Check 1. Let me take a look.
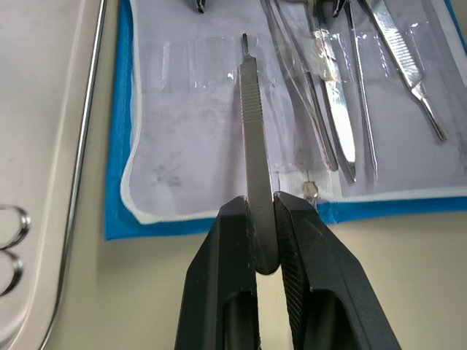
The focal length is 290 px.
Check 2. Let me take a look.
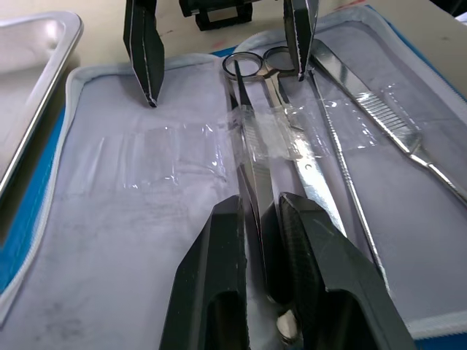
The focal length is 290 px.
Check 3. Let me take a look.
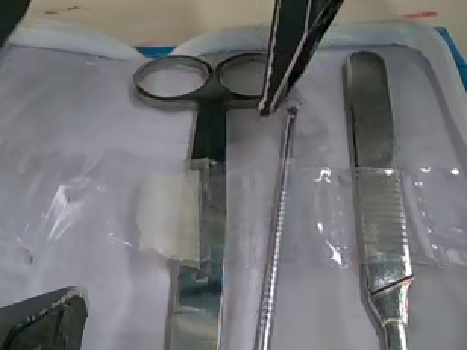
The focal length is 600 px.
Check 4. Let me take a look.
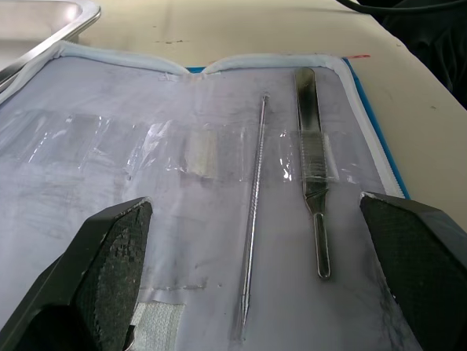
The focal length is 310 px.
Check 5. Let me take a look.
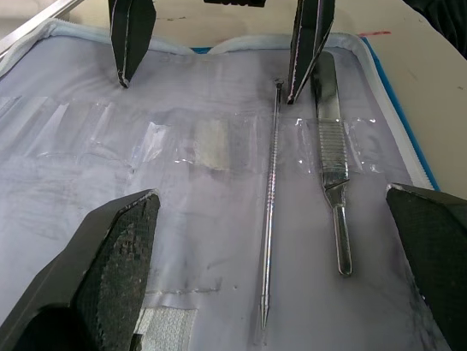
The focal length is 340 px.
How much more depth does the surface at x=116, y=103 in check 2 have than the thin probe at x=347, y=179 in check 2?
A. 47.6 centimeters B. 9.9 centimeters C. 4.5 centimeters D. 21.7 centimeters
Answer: C.
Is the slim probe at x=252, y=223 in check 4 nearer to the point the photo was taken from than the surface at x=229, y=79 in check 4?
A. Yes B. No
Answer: A.
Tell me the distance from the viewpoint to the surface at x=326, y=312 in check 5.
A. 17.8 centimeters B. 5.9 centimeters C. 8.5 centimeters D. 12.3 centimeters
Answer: C.
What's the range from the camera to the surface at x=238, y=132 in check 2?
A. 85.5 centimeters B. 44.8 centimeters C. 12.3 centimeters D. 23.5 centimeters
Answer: C.
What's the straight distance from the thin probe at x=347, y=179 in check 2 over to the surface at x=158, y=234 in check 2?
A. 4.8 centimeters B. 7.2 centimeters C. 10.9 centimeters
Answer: B.
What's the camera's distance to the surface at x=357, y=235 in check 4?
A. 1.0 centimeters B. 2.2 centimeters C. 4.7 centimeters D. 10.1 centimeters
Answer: D.
